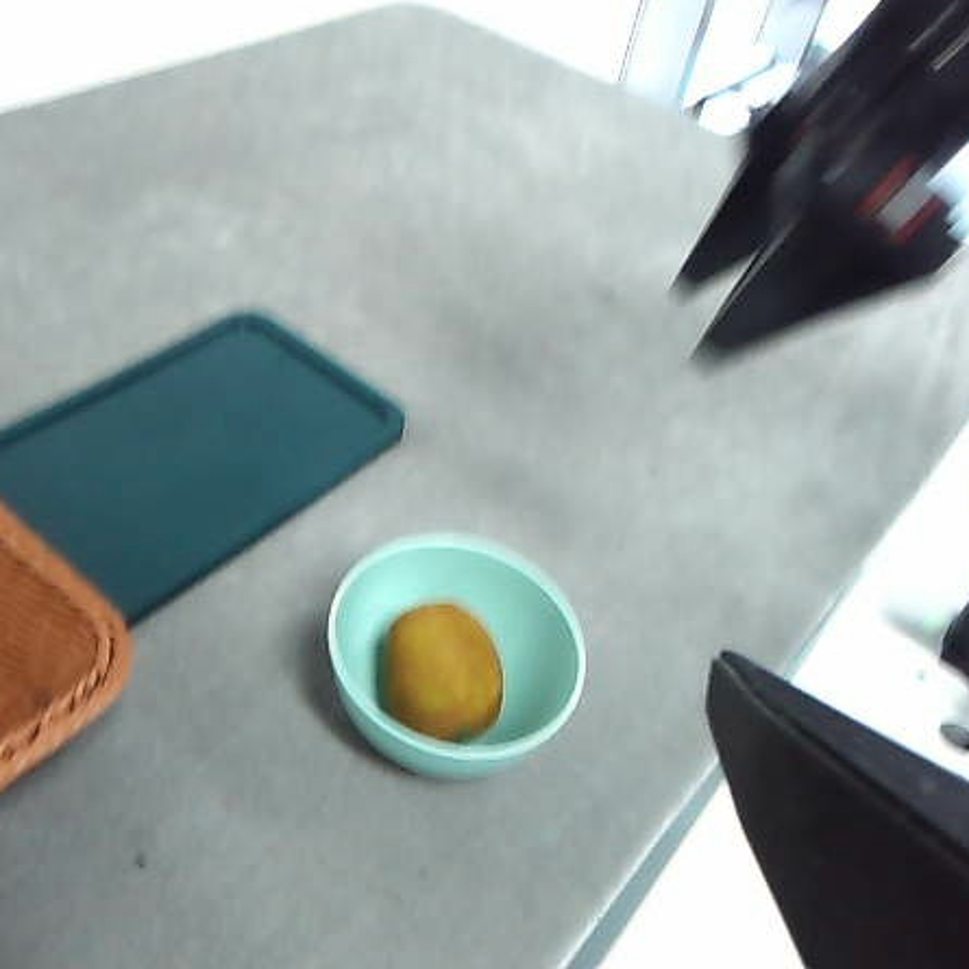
How far is the bowl at (541, 665) displaced sideways from the gripper fingers in millimeters?
93 right
What is the depth gap between the gripper fingertips and the bowl at (541, 665), along the approach direction only in millimeters? Number only.
311
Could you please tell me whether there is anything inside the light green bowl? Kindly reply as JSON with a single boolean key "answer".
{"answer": true}
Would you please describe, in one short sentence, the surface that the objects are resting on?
The objects are resting on a flat, mottled grey tabletop.
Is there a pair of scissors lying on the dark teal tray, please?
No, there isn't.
